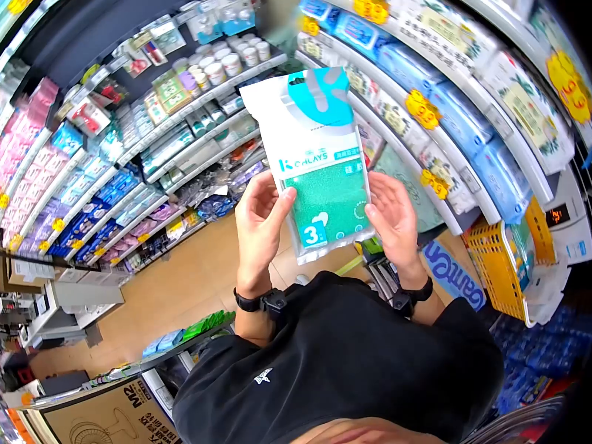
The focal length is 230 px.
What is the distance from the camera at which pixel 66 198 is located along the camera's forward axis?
658 mm

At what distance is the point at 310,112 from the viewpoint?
0.870 feet

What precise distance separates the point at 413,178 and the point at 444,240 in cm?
31.4

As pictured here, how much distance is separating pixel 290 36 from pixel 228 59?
0.408m

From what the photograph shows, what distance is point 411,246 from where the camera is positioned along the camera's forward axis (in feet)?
1.032

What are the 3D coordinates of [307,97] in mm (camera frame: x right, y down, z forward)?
(18, -156, 258)

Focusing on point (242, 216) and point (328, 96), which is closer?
point (328, 96)

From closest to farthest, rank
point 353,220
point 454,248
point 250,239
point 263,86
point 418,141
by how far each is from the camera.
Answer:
1. point 263,86
2. point 250,239
3. point 353,220
4. point 418,141
5. point 454,248

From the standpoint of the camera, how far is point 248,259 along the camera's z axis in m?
0.308

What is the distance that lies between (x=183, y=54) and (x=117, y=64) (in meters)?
0.397

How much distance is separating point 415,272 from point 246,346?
1.031ft

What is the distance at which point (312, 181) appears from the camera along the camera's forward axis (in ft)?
0.995

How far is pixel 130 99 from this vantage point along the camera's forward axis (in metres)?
0.764

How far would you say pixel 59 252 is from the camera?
0.861 m

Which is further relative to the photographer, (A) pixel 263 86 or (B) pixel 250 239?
(B) pixel 250 239

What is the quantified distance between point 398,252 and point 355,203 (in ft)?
0.324

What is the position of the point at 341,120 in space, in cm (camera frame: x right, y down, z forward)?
(6.3, -13.2, 27.6)

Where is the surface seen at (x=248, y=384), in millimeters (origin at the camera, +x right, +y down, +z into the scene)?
(-55, 214, 242)

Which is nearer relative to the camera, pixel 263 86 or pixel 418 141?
pixel 263 86

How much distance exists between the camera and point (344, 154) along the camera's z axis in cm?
29.6

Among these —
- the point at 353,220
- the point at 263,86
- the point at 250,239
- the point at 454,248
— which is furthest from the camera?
the point at 454,248

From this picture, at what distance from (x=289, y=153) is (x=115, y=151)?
897mm

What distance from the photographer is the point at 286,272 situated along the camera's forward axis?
166.5 centimetres
